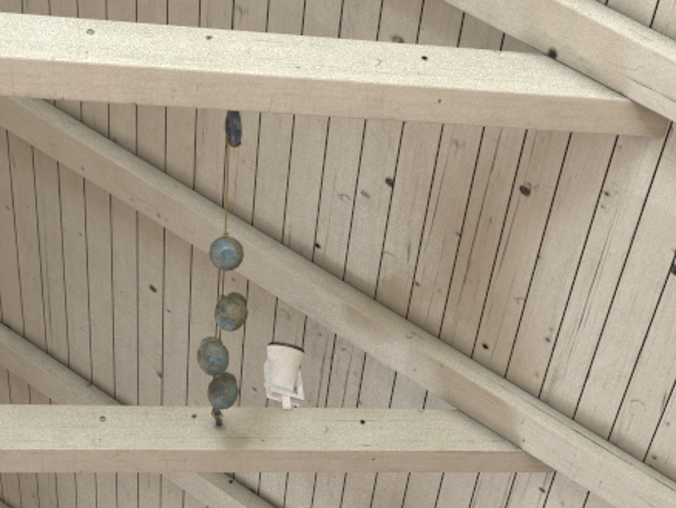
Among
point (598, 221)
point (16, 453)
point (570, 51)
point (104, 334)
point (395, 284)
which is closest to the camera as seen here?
point (570, 51)

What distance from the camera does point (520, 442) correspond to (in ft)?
6.55

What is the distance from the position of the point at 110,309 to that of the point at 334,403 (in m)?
0.53

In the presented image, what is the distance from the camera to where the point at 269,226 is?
2206mm

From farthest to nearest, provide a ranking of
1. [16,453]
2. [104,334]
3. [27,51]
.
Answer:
[104,334], [16,453], [27,51]

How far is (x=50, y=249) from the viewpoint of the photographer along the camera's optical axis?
2631 millimetres

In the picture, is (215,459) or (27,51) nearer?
(27,51)

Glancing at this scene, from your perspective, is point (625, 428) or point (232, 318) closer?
point (232, 318)

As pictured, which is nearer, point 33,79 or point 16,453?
point 33,79

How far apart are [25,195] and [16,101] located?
0.78 feet

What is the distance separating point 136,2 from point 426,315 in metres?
0.64

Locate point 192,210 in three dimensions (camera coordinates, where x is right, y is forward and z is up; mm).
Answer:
(-229, 2245, 63)

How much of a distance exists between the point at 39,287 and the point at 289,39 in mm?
1242

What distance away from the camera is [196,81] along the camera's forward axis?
5.14 feet

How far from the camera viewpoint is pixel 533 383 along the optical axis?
1.99 metres

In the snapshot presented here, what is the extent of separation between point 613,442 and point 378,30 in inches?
25.8

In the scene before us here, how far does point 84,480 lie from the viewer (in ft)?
9.75

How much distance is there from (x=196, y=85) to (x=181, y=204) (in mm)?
698

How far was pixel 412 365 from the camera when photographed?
2.07 m

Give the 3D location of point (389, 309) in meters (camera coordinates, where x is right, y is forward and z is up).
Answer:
(0.08, 2.11, -0.08)

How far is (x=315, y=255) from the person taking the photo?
2.17 meters

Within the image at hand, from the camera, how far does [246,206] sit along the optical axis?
7.29 ft

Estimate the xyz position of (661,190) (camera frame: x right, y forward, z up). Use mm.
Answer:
(401, 1702, 79)
